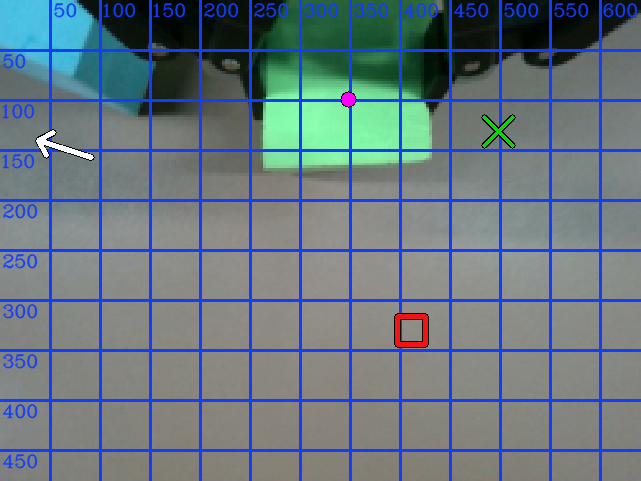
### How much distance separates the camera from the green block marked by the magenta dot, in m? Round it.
0.13 m

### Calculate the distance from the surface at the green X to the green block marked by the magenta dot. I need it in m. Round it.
0.12 m

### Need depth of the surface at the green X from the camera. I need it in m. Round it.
0.22 m

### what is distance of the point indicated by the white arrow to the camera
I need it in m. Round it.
0.20 m

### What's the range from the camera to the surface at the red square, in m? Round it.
0.22 m

